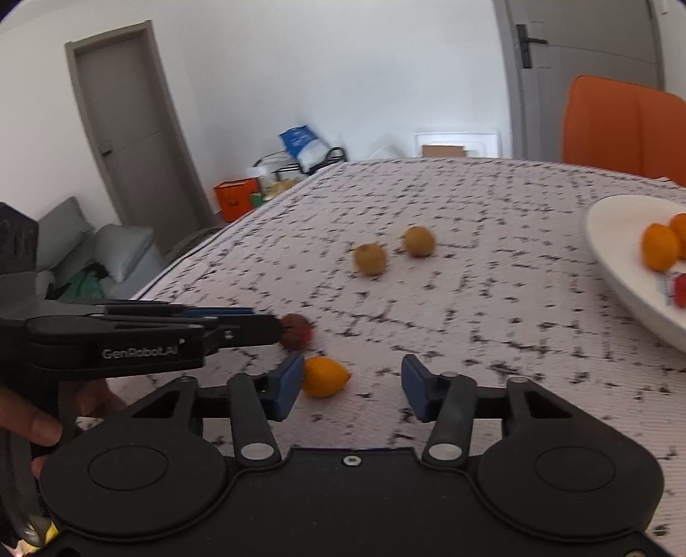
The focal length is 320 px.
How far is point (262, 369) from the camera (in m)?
0.201
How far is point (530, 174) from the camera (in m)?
0.377
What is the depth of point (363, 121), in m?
1.728
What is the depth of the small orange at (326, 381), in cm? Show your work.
True size ≈ 2.2 cm
Opposite edges: (325, 397), (329, 358)
Apparent size = sqrt((329 - 325)^2 + (397 - 358)^2) = 39 px
Depth = focal length * true size / apparent size = 320 * 2.2 / 39 = 18.1 cm
